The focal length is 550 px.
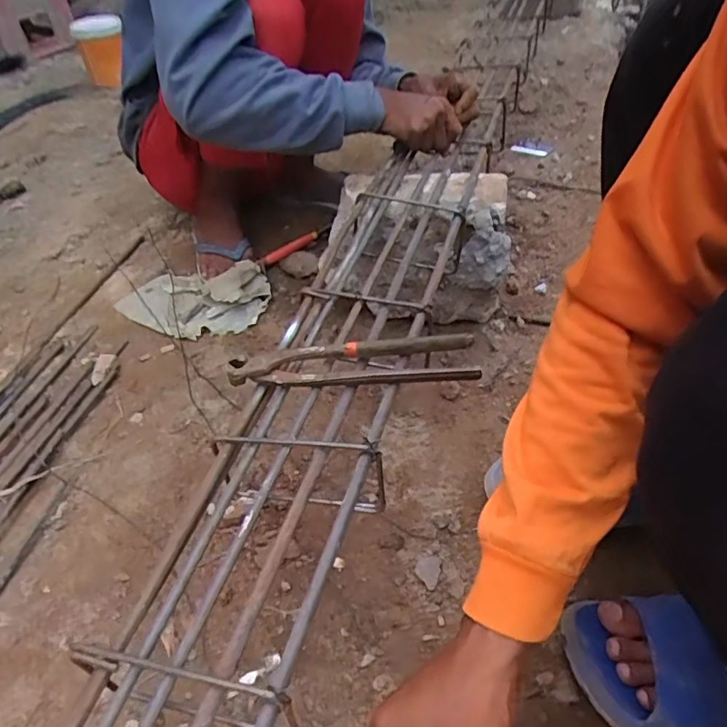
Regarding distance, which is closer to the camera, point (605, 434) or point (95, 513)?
point (605, 434)

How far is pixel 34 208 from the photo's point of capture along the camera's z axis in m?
1.171

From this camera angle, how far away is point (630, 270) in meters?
0.321

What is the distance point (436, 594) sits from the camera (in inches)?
21.08

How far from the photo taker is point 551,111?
138.9 centimetres

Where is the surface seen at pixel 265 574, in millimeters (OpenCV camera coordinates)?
(-65, 140, 365)

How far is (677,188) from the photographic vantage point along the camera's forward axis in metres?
0.291

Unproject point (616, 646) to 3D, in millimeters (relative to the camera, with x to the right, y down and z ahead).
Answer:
(214, 240, 464)

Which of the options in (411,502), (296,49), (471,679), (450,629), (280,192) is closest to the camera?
(471,679)

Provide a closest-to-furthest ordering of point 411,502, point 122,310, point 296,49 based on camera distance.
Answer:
point 411,502 → point 296,49 → point 122,310

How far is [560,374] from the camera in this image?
342 millimetres

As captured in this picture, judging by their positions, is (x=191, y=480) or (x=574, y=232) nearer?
(x=191, y=480)

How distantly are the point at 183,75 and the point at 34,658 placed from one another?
65.4 centimetres

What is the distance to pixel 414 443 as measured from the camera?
0.677 meters

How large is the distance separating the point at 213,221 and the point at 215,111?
0.380m

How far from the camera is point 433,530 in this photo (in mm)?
584

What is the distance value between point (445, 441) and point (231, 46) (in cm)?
54.4

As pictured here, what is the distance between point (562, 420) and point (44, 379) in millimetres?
758

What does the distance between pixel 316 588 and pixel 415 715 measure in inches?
3.68

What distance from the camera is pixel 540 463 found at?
0.338 meters

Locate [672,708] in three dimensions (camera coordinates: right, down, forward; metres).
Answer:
(0.235, 0.262, 0.417)

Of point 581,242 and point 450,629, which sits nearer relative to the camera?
point 450,629

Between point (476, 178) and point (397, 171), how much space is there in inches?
4.41
